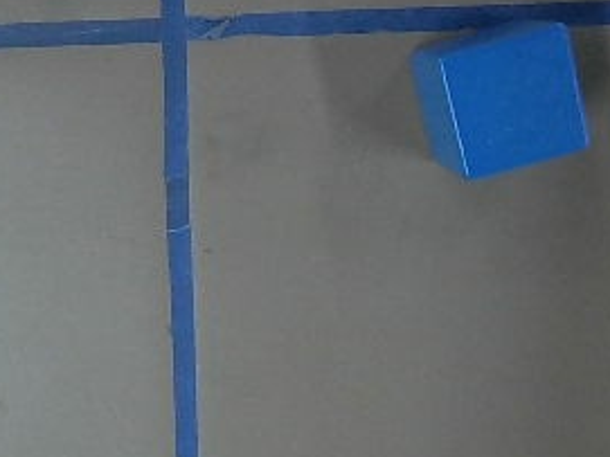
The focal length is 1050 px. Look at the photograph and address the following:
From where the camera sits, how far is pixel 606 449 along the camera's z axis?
1.621 feet

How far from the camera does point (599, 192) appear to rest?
0.469 metres

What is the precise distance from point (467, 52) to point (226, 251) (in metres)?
0.131

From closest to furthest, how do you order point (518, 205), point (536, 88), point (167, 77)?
point (536, 88), point (167, 77), point (518, 205)

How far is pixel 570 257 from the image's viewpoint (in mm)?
473

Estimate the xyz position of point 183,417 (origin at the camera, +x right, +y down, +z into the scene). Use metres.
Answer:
(-0.054, 0.085, 0.466)

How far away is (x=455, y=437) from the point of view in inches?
19.05

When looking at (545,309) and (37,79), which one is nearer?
(37,79)

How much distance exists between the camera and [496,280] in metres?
0.471

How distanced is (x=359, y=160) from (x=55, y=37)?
5.43 inches

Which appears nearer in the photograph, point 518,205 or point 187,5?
point 187,5

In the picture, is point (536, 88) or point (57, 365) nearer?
point (536, 88)

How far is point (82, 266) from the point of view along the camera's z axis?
0.446 meters

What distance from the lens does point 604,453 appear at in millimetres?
495

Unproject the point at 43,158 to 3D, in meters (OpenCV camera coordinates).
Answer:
(-0.110, -0.030, 0.435)

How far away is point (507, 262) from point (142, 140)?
6.60 inches

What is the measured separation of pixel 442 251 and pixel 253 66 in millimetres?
115

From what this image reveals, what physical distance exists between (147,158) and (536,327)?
188mm

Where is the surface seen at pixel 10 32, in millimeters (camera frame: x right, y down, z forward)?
(-121, -81, 422)

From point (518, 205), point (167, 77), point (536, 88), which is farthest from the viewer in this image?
point (518, 205)

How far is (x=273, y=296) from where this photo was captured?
1.508 feet

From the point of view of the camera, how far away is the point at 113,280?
449 mm

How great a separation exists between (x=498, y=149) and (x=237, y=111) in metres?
0.108
